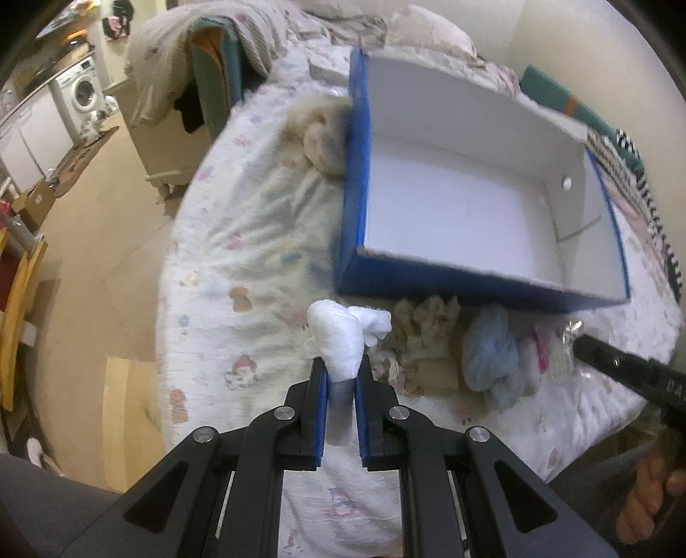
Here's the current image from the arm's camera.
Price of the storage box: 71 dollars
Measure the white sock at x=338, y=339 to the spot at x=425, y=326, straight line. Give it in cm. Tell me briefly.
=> About 13.1 centimetres apart.
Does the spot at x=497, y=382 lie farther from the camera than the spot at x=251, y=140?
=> No
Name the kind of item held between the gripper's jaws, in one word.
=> Sock
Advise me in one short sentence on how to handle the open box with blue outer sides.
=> Lift it with support on opposite sides and avoid crushing its thin walls.
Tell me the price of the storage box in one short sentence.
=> The storage box costs 71 dollars.
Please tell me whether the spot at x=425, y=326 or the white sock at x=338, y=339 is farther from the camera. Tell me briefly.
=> It's the spot at x=425, y=326.
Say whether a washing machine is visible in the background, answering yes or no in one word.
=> Yes
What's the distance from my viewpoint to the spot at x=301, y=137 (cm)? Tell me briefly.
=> About 31.8 centimetres from the camera.
